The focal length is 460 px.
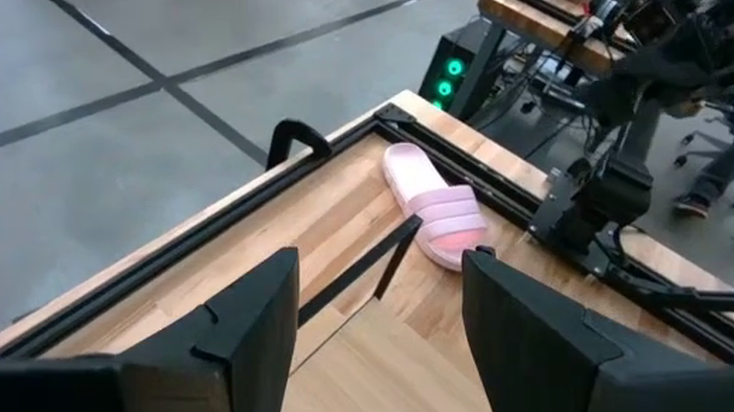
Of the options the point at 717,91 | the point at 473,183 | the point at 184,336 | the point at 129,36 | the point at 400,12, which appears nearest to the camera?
the point at 184,336

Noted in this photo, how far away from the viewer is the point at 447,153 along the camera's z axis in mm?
809

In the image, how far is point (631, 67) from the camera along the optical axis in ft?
1.865

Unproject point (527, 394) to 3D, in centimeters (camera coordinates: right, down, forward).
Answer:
(2.6, 3.0, 7.5)

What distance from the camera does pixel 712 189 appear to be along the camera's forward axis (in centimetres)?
242.4

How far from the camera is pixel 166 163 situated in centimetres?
183.8

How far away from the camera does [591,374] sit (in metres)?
0.059

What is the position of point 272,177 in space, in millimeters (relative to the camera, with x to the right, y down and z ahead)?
(-136, -41, 654)

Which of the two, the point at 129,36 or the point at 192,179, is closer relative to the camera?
the point at 192,179

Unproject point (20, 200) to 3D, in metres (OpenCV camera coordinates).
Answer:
(-1.214, -0.019, 1.537)

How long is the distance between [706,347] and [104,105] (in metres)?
2.209

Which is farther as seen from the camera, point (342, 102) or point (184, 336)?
point (342, 102)

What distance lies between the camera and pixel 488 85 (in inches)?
81.95

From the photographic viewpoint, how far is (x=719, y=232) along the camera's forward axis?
8.069 ft

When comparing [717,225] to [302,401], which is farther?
[717,225]

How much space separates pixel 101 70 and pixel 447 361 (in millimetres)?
2299

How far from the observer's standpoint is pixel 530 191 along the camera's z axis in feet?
2.668

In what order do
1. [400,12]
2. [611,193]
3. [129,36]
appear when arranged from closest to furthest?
[611,193]
[129,36]
[400,12]

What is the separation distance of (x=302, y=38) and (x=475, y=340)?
3.038m

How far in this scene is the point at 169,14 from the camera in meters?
2.663

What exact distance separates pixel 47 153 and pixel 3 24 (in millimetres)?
1043

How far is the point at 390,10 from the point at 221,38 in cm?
152.4

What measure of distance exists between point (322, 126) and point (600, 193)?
5.810 ft
